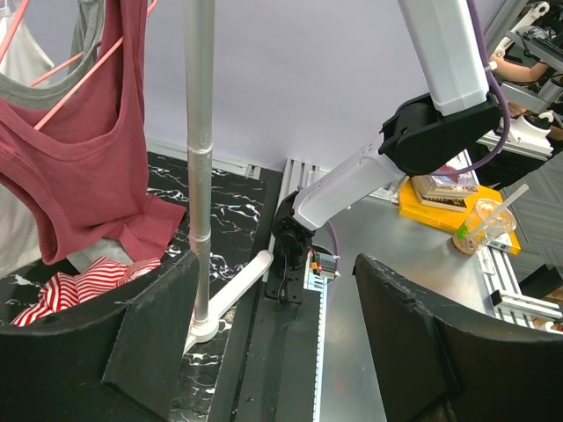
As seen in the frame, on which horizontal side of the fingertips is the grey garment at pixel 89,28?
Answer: left
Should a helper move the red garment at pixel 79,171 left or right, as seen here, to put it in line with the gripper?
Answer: right
